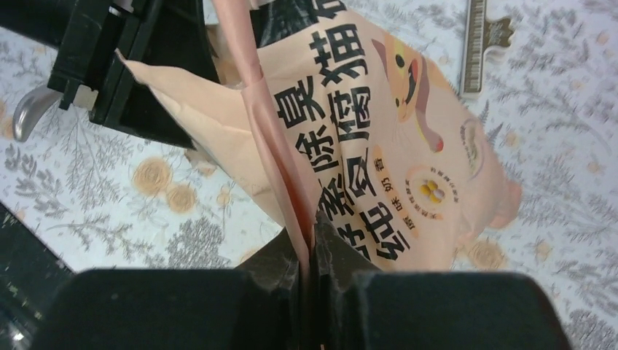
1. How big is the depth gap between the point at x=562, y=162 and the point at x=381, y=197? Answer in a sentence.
Seen from the camera, the point at x=562, y=162 lies further off than the point at x=381, y=197 by about 0.151 m.
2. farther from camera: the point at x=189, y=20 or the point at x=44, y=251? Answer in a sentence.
Given the point at x=189, y=20 and the point at x=44, y=251, the farther one from the lens is the point at x=44, y=251.
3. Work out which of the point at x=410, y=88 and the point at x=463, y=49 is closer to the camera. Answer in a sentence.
Of the point at x=463, y=49 and the point at x=410, y=88, the one nearer the lens is the point at x=410, y=88.
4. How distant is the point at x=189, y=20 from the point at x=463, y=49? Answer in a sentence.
From the point at x=463, y=49 to the point at x=189, y=20 it is 0.300 m.
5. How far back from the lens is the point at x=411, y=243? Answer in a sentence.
Seen from the camera, the point at x=411, y=243 lies at a depth of 0.154 m.
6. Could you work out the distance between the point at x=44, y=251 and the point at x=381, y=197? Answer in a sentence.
The distance of the point at x=44, y=251 from the point at x=381, y=197 is about 0.336 m.
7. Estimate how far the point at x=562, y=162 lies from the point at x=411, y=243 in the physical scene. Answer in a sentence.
Measured point to point, the point at x=411, y=243 and the point at x=562, y=162 are 0.250 m apart.
